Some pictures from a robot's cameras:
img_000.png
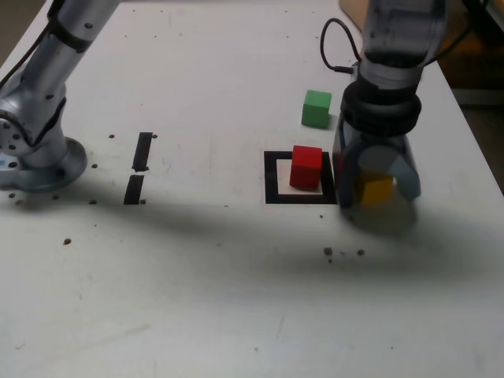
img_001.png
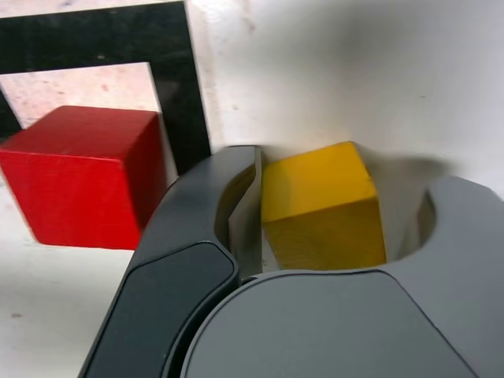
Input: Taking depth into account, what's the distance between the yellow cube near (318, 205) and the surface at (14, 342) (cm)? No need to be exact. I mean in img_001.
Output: 27 cm
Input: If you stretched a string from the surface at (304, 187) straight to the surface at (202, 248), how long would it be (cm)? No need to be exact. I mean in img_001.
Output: 5 cm
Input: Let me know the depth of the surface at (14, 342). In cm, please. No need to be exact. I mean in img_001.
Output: 24 cm
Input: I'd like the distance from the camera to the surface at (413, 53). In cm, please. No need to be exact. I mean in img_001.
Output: 11 cm
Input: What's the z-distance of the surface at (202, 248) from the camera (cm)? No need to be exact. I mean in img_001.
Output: 7 cm
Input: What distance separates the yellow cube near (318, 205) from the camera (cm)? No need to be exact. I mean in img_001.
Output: 10 cm
